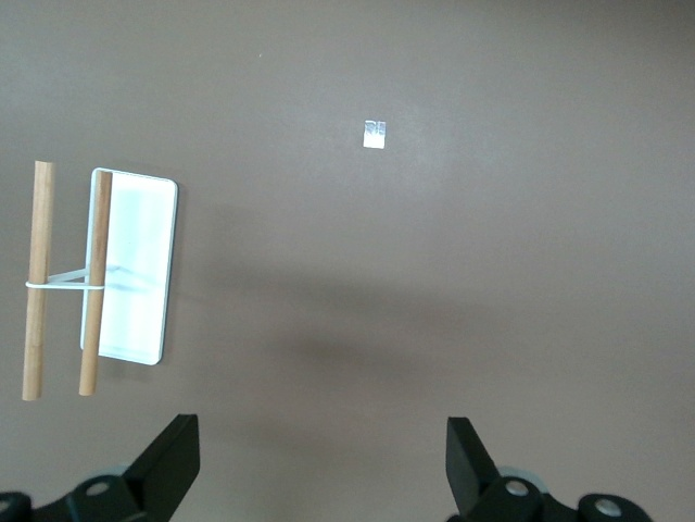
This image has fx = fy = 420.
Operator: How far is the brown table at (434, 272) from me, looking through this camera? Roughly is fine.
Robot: ~0.51 metres
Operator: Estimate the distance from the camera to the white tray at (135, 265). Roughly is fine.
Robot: ~0.52 metres
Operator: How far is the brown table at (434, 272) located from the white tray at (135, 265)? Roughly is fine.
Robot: ~0.37 metres
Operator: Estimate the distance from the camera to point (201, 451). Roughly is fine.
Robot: ~0.56 metres
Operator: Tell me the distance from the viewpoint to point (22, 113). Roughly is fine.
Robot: ~0.51 metres
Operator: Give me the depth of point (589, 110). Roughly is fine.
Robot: ~0.47 metres
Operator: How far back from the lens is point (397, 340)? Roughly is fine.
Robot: ~0.52 metres
